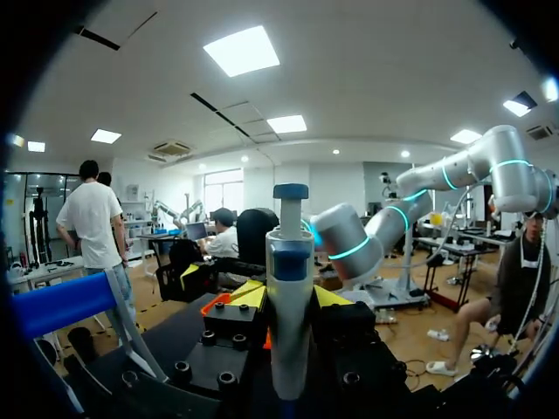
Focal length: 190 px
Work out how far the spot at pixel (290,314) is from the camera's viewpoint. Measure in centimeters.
9.5cm
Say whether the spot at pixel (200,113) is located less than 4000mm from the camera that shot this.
Yes
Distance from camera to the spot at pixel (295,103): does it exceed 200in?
No
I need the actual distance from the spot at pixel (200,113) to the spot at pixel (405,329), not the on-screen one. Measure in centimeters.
373.9cm
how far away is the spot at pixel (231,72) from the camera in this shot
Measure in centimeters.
143.0cm
